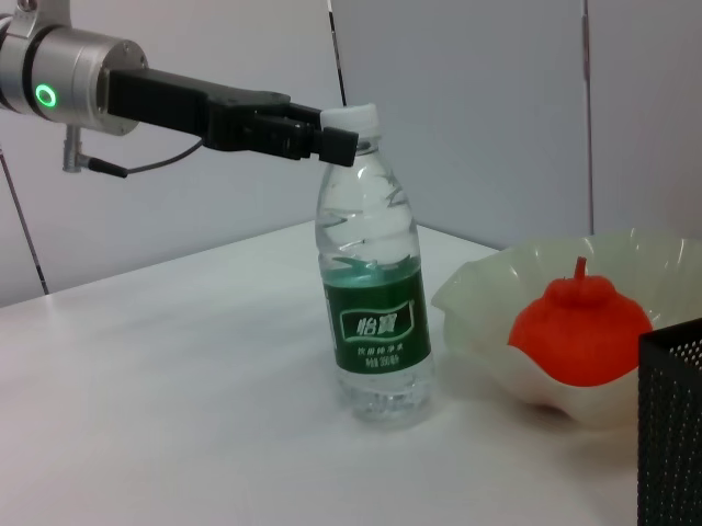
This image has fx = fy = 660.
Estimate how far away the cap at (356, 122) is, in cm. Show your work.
Real size: about 3.1 cm
Endpoints: (323, 127), (378, 120)
Size in pixels = sqrt((378 - 323)^2 + (127 - 120)^2) = 55 px
Distance from the camera = focal length * real size / size in pixels = 660 * 3.1 / 55 = 37.2 cm
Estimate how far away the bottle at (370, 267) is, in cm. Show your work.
Real size: about 18.2 cm
Endpoints: (350, 108), (390, 420)
Size in pixels = sqrt((390 - 350)^2 + (420 - 108)^2) = 315 px
Distance from the camera = focal length * real size / size in pixels = 660 * 18.2 / 315 = 38.1 cm
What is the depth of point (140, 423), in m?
0.46
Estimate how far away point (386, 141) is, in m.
0.81
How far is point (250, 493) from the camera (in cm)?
36.5
